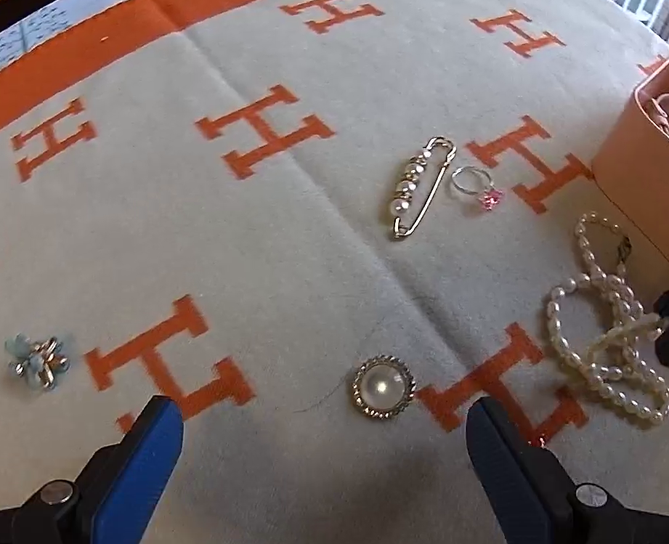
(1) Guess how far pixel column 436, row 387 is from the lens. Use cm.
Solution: 13.8 centimeters
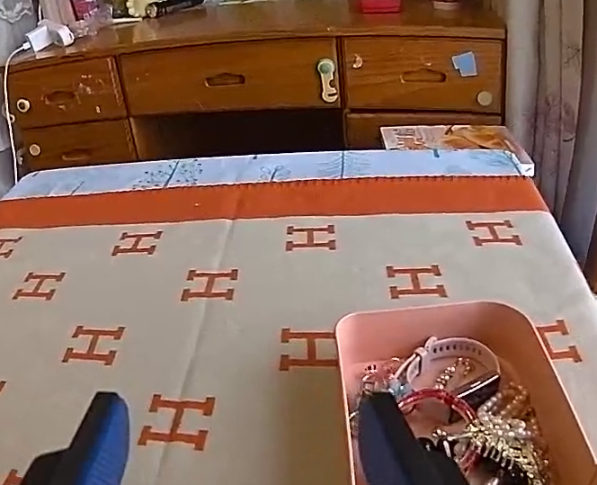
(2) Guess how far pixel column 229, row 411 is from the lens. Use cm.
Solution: 35.0 centimeters
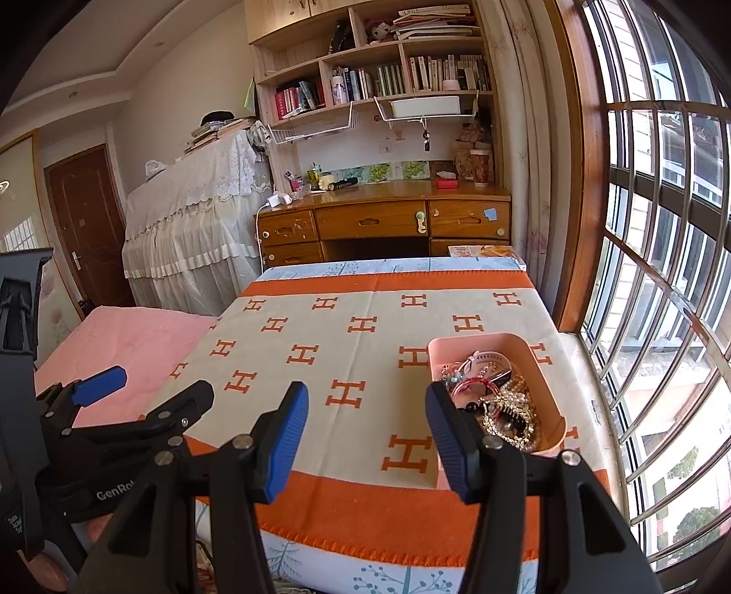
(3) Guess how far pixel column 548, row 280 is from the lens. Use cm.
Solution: 94.7 centimeters
